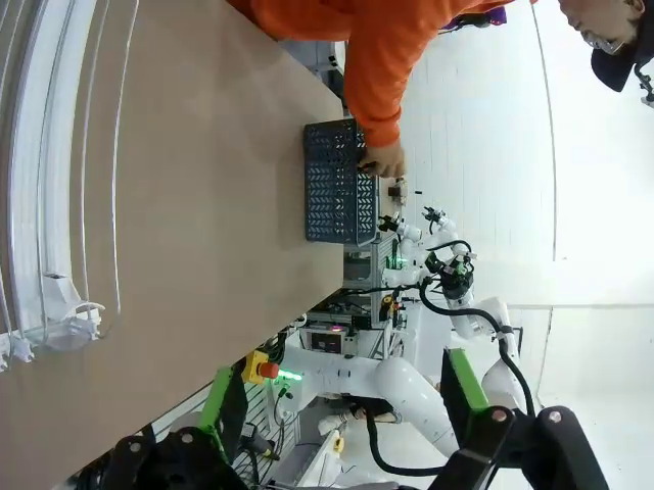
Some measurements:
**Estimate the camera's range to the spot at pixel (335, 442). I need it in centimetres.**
124.3

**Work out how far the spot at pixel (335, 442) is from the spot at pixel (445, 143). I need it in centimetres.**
368.1

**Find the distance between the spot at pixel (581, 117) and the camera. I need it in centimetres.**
345.0

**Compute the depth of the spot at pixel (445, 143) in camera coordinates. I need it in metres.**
4.059

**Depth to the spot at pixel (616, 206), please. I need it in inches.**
133.3

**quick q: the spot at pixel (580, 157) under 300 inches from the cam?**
yes

